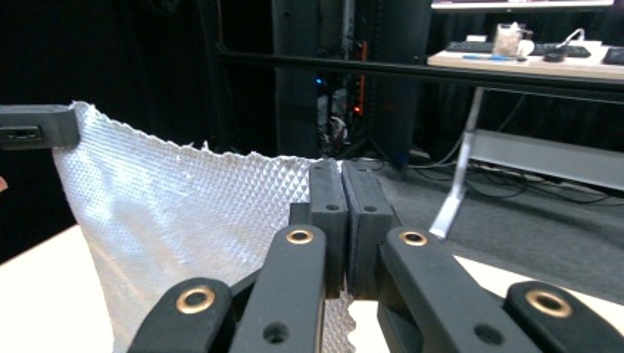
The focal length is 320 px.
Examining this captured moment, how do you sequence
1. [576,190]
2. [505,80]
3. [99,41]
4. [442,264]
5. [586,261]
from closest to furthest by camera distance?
[442,264]
[505,80]
[99,41]
[586,261]
[576,190]

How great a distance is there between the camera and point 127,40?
1.108m

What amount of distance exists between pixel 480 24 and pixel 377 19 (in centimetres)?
52.5

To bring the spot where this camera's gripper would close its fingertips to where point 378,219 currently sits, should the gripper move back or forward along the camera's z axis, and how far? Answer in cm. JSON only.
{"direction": "back", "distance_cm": 3.5}

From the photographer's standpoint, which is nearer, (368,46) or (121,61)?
(121,61)

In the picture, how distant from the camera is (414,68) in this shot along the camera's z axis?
92.0 cm

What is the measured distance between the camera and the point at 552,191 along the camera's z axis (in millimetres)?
1659

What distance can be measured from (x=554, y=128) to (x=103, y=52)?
193.0 cm

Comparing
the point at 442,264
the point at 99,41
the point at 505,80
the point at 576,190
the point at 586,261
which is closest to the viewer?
the point at 442,264

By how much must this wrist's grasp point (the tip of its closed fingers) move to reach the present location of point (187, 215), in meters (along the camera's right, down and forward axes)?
(-0.074, 0.014, 0.056)

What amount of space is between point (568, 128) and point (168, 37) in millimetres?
1817

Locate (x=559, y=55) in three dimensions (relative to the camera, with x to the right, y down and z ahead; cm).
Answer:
(74.9, -36.5, 95.6)

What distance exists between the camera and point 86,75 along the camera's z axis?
1030 millimetres

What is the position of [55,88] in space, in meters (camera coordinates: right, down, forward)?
(-0.782, -0.267, 0.968)

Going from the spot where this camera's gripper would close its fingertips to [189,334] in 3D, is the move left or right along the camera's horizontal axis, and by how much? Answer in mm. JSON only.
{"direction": "left", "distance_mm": 28}

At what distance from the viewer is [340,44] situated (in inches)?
76.31

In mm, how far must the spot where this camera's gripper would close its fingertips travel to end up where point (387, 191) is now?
1661

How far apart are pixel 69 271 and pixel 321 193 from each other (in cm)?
48.8

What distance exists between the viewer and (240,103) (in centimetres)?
150.9

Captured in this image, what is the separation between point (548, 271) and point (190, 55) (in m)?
1.645

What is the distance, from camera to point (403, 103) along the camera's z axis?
1.538 meters

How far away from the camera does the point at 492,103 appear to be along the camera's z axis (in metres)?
1.586

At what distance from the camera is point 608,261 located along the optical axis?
4.067 ft

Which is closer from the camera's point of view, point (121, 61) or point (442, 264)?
point (442, 264)

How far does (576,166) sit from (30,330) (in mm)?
1692

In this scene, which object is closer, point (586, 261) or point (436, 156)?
point (586, 261)

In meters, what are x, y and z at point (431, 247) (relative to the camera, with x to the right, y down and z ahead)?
(0.025, 0.015, 0.067)
